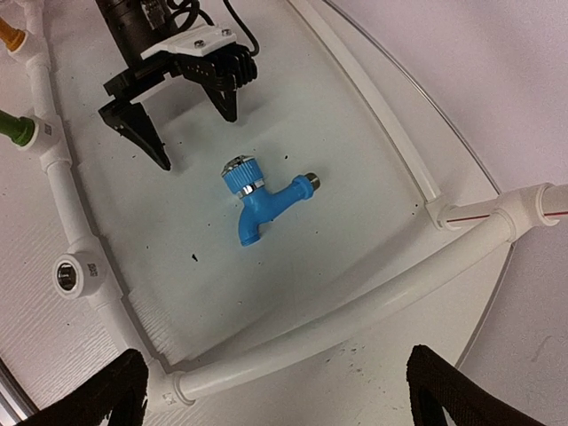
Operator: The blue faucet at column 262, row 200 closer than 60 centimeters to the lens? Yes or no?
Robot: yes
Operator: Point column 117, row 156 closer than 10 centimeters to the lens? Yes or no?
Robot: no
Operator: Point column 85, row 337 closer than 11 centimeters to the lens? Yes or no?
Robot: no
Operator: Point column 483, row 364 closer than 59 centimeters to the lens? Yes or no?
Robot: yes
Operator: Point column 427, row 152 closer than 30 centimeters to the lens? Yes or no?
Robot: no
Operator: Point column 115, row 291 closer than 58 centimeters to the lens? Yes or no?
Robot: yes
